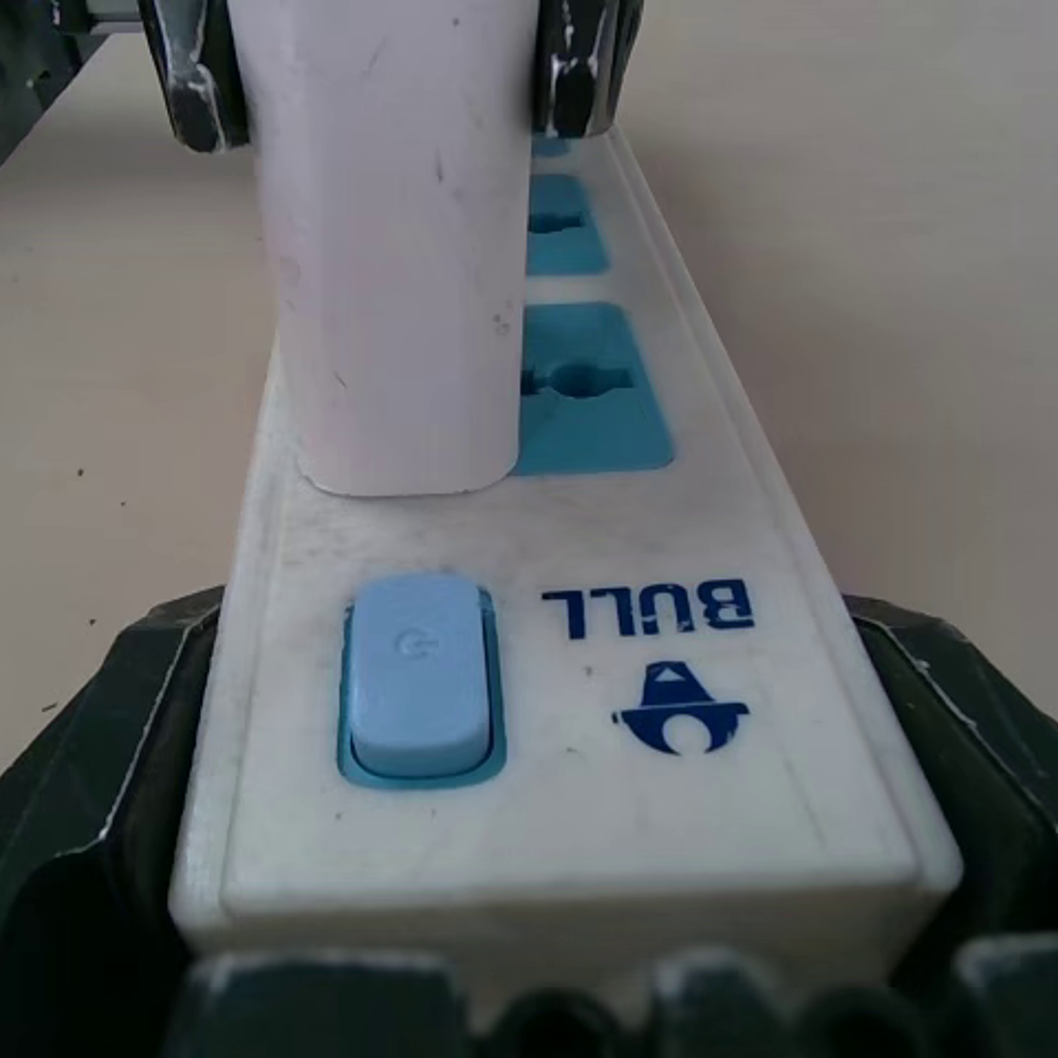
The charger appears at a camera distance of 7.6 cm.
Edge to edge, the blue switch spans 1.2 cm.
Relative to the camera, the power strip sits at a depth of 7.3 cm.
